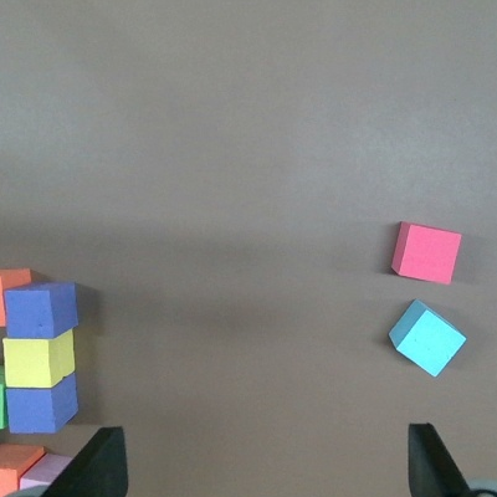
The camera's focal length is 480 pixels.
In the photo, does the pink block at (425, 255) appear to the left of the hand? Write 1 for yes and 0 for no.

0

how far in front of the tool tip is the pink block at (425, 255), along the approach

Roughly 38 centimeters

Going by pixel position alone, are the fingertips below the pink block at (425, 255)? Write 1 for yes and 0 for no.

1

